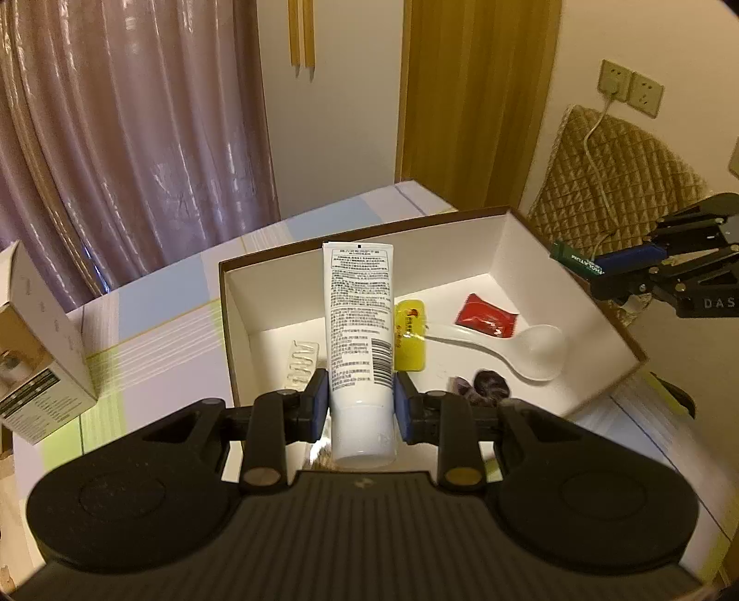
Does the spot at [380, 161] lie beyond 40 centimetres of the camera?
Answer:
Yes
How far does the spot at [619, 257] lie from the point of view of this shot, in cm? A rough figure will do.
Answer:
~19 centimetres
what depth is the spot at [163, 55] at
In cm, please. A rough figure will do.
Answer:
~75 centimetres
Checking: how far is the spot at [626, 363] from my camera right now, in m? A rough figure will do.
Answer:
~0.24 metres
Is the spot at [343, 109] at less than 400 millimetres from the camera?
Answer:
No
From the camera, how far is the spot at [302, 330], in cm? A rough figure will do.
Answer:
~37 centimetres
